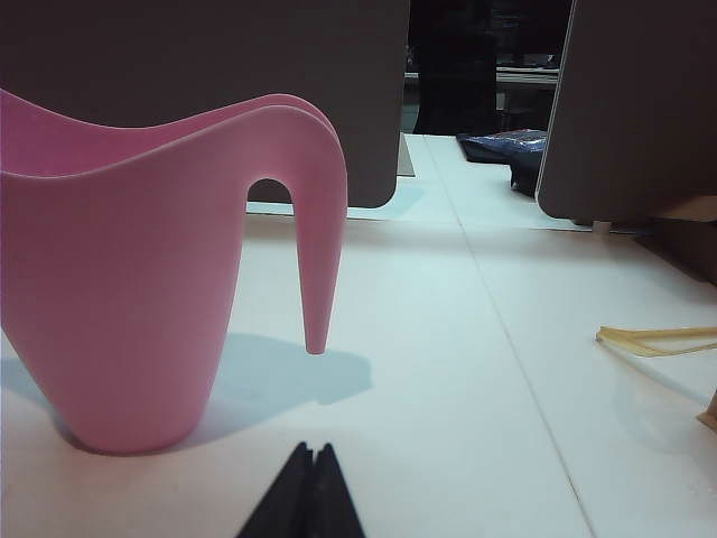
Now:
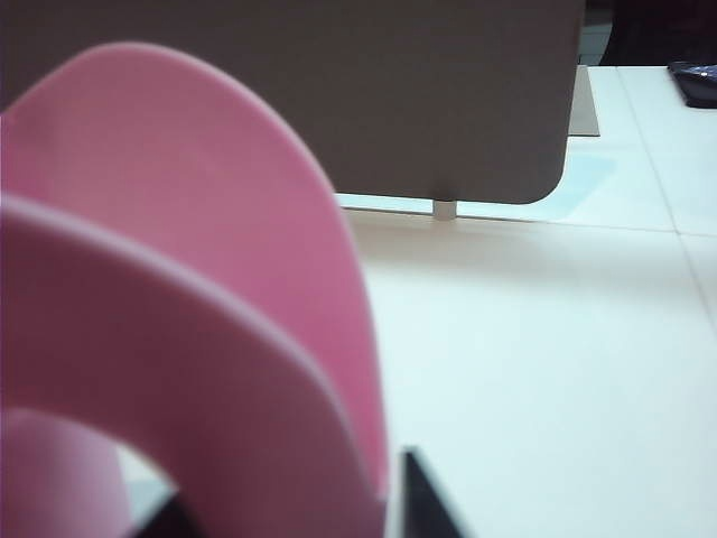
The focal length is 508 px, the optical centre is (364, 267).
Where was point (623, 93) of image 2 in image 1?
[428, 152]
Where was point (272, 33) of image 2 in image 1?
[208, 89]
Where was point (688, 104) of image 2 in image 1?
[468, 160]
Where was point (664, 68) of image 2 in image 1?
[454, 137]
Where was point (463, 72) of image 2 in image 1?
[336, 123]
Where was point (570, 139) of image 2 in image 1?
[398, 177]
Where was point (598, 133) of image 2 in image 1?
[414, 175]
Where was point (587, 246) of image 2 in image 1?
[412, 231]
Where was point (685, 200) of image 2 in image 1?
[464, 209]
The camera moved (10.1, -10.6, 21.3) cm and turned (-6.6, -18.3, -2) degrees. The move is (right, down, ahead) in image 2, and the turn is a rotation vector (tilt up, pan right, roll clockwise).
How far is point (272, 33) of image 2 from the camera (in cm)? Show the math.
Match in image 1: (208, 89)
Lens distortion: small
Corrected for the turn = (208, 89) rotated by (6.6, 18.3, 2) degrees = (379, 27)
Shift in x = 379 − 272 = 107 px
Pixels from centre = 379 − 364 = 15 px
Depth = (focal length × move right − pixels from centre × move ahead) ÷ shift = (508 × 10.1 − 15 × 21.3) ÷ 107 = (5130.8 − 319.5) ÷ 107 = 4811.3 ÷ 107 = 45.0 cm
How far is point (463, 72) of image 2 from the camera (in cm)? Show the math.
Match in image 1: (336, 123)
Lens distortion: small
Corrected for the turn = (336, 123) rotated by (6.6, 18.3, 2) degrees = (511, 52)
Shift in x = 511 − 463 = 48 px
Pixels from centre = 511 − 364 = 147 px
Depth = (focal length × move right − pixels from centre × move ahead) ÷ shift = (508 × 10.1 − 147 × 21.3) ÷ 48 = (5130.8 − 3131.1) ÷ 48 = 1999.7 ÷ 48 = 41.7 cm
